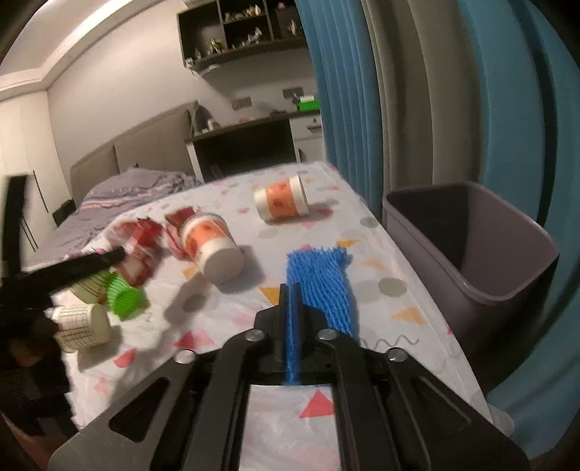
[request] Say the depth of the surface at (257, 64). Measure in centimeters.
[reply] 150.7 cm
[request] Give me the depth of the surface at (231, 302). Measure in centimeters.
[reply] 24.1 cm
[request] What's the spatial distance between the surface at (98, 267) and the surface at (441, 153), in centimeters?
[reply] 56.6 cm
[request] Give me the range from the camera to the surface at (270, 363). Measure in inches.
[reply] 2.7 in
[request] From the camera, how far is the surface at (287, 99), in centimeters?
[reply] 171.0 cm
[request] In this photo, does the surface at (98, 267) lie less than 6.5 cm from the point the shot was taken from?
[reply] no
